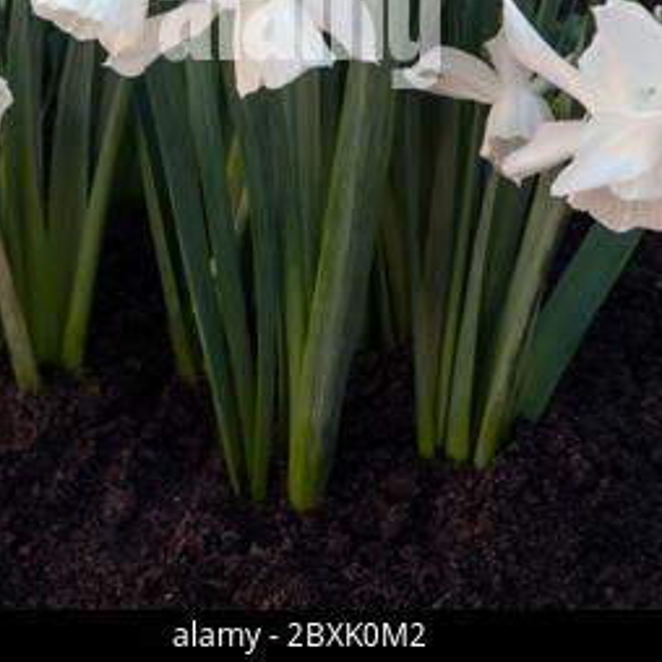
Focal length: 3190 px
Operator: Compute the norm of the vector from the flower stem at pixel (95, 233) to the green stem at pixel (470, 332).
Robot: 9.7cm
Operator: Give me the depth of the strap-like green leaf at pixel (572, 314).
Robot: 75.6cm
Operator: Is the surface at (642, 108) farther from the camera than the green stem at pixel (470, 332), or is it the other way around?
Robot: The green stem at pixel (470, 332)
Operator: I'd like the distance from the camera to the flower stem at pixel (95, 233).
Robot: 77.4cm
